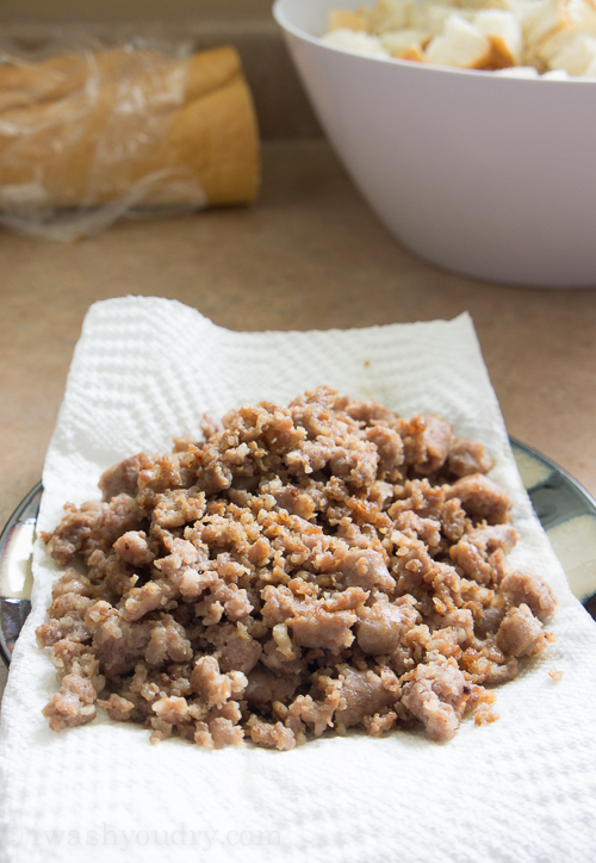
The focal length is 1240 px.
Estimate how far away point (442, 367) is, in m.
0.611
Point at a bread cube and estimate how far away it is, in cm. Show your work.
Pixel: (459, 45)
Opposite edges: (428, 44), (491, 47)
Apparent span = √((491 - 428)² + (47 - 44)²) = 63 px
Physical span ≈ 3.3 cm
Distance = focal length · physical span / apparent span = 1240 · 3.3 / 63 = 65.0 cm
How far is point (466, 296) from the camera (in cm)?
75.1
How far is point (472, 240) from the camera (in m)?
0.717
